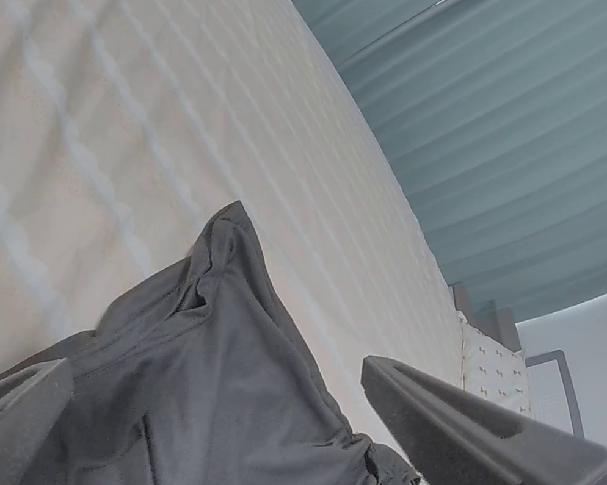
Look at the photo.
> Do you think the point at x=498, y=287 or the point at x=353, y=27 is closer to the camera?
point at x=353, y=27
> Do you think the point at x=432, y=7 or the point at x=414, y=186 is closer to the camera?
point at x=432, y=7
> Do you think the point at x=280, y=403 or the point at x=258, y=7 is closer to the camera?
point at x=280, y=403
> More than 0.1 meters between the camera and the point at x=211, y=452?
Yes
